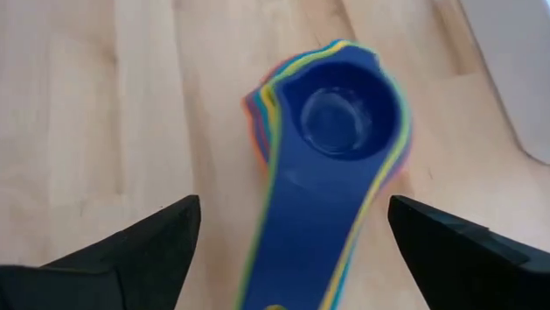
Tell me the depth offset from point x=438, y=267 to point x=261, y=18. Reply in plain English. Answer: Roughly 5.6 inches farther from the camera.
Point x=508, y=149 — depth? Reply in plain English. Answer: Close to 8.1 inches.
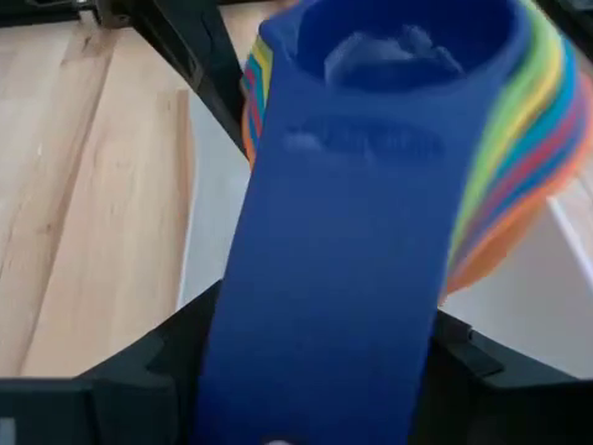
Tell me the depth offset from point x=211, y=367 to point x=83, y=82. Reply in plain English. Answer: Roughly 10.5 inches farther from the camera.
Point x=90, y=288 — depth? Reply in plain English. Answer: Close to 8.6 inches.
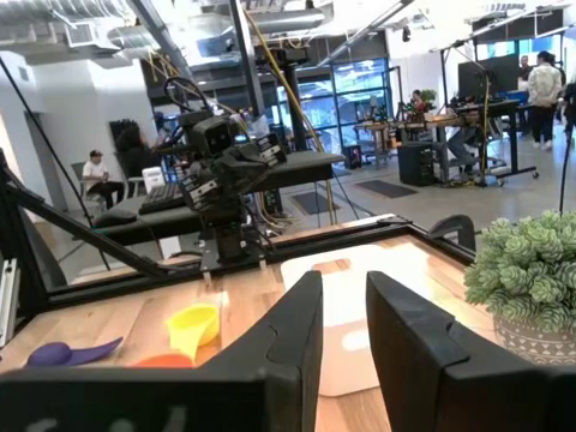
Tell me the depth offset from point x=486, y=233 to point x=228, y=135. Reply in plain English. Answer: Roughly 8.8 inches farther from the camera.
Point x=509, y=309 — depth? Reply in plain English. Answer: Close to 12.7 inches.
